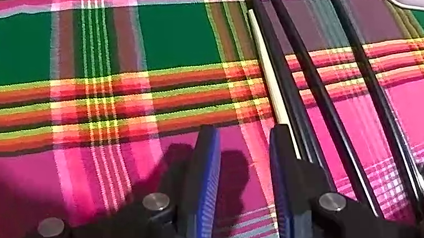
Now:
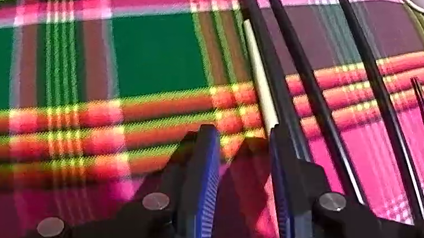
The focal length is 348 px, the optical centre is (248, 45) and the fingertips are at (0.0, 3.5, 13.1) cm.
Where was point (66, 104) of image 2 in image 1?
[101, 75]
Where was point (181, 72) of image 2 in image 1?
[198, 50]
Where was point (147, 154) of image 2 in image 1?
[172, 116]
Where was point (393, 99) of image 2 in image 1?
[378, 78]
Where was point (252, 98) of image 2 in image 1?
[258, 73]
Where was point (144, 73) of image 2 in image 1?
[167, 50]
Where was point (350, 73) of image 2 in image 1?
[339, 54]
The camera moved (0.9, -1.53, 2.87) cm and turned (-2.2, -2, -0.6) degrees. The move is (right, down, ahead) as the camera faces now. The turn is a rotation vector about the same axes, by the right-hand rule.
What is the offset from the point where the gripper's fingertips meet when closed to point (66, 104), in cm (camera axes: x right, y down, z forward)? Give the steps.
Same point in image 1: (101, 75)
Lens distortion: too large to triangulate
Depth ≈ 11.7 cm
Right of the camera ≈ -6.9 cm
Down from the camera ≈ 2.2 cm
From the fingertips = (right, down, depth) − fingertips = (-6.9, 2.2, 11.7) − (0.0, 3.5, 13.1) = (-6.9, -1.3, -1.4) cm
Between the fingers? no
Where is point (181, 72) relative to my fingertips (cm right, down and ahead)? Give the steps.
Same point in image 1: (198, 50)
Lens distortion: small
With the camera's turn undone = (198, 50) rotated by (2.2, 2, 0.6) degrees = (210, 36)
Disparity in y = 36 − 72 = -36 px
Pixels from centre = 36 − 45 = -9 px
Depth = (focal length × move down − pixels from centre × move ahead) ÷ disparity = (348 × (-1.53) − (-9) × 2.87) ÷ (-36) = (-532.44 − (-25.83)) ÷ (-36) = -506.61 ÷ (-36) = 14.1 cm
Right of the camera = (x − centre x) × depth ÷ focal length = (181 − 248) × 14.1 ÷ 348 = -2.7 cm
Down from the camera = (y − centre y) × depth ÷ focal length = (72 − 45) × 14.1 ÷ 348 = 1.1 cm
From the fingertips = (right, down, depth) − fingertips = (-2.7, 1.1, 14.1) − (0.0, 3.5, 13.1) = (-2.7, -2.4, 1.0) cm
Between the fingers? no
